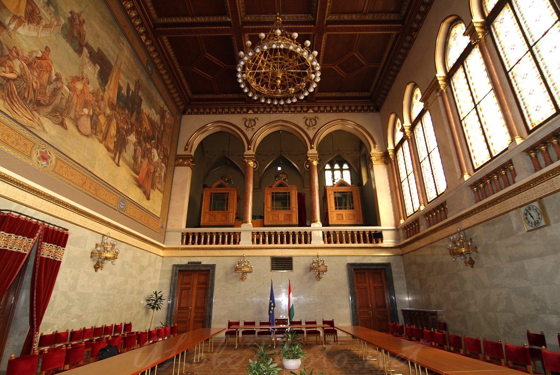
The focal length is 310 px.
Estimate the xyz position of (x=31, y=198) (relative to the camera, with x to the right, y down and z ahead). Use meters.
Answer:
(-4.19, 0.18, 5.18)

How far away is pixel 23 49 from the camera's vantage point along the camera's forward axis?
521 centimetres

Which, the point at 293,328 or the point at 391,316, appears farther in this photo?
the point at 391,316

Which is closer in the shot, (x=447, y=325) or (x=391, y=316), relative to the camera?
(x=447, y=325)

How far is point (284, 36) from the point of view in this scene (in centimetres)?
864

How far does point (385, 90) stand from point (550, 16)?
7.04 m

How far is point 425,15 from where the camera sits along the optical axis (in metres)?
8.94

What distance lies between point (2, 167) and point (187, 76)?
8.41 metres

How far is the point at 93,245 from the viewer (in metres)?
6.82

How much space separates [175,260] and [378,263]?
704cm

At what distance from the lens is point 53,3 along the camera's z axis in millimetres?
5910

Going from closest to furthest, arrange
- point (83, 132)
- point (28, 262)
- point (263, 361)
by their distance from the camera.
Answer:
1. point (263, 361)
2. point (28, 262)
3. point (83, 132)

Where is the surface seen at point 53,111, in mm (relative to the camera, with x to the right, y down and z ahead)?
(-4291, -1448, 5828)

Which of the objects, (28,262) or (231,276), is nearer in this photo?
(28,262)

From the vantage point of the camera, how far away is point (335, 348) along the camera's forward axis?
26.4ft

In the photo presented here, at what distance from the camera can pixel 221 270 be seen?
1049 centimetres

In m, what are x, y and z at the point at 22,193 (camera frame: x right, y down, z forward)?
(-4.19, 0.09, 5.02)

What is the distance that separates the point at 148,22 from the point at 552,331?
11994mm

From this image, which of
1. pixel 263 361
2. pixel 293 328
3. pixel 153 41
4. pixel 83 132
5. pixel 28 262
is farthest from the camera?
pixel 153 41

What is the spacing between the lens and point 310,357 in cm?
689

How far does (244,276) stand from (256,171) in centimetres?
808

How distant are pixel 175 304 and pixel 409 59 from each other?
1117 cm

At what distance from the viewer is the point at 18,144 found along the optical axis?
5016mm
